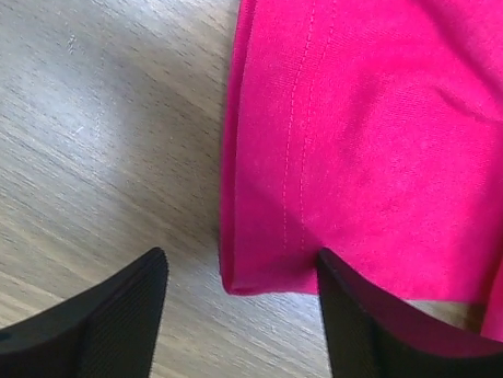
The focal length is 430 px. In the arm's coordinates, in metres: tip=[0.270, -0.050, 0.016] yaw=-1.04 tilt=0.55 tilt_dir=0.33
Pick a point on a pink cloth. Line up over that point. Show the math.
Pink cloth: pixel (414, 124)
Where the gripper would land: (239, 251)
Offset right in the image ~ 0.061 m
Offset up in the image ~ 0.043 m
Image right, in the arm's axes = (cos(yaw), sin(yaw)) = (cos(-1.04), sin(-1.04)) = (0.506, -0.862)
Image up, in the arm's axes = (-sin(yaw), cos(yaw)) = (0.862, 0.506)
Move = offset right * image right + offset up * image up = 0.061 * (0.506, -0.862) + 0.043 * (0.862, 0.506) = (0.068, -0.031) m
New position = tip + move = (0.270, -0.050) + (0.068, -0.031) = (0.338, -0.081) m
Length of the move = sqrt(0.068**2 + (-0.031)**2) = 0.075 m
Lined up before the move (within 0.02 m)? 0.075 >= 0.02, so no
